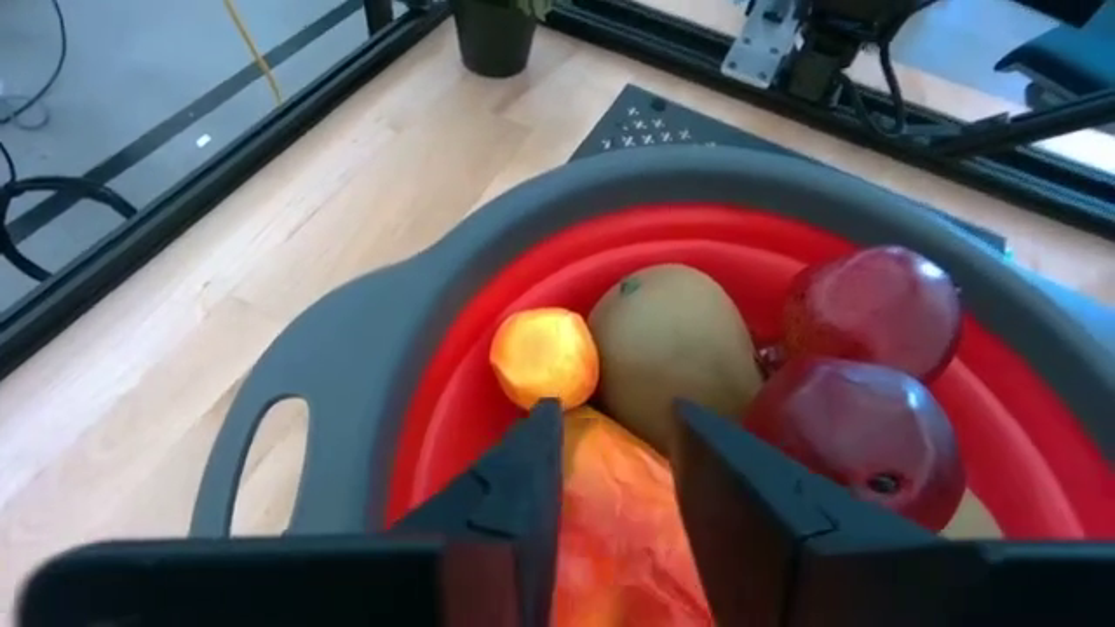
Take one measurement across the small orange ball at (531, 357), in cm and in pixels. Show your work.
True size ≈ 2.8 cm
Opposite edges: (488, 357), (598, 357)
Apparent size = 598 - 488 = 110 px
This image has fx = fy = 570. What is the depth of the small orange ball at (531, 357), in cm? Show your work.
Distance = focal length × true size / apparent size = 570 × 2.8 / 110 = 14.5 cm
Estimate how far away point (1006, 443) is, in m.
0.161
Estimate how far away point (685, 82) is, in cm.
56.2
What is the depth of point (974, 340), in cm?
16.7
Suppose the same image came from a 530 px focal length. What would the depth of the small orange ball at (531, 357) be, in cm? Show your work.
Distance = focal length × true size / apparent size = 530 × 2.8 / 110 = 13.5 cm
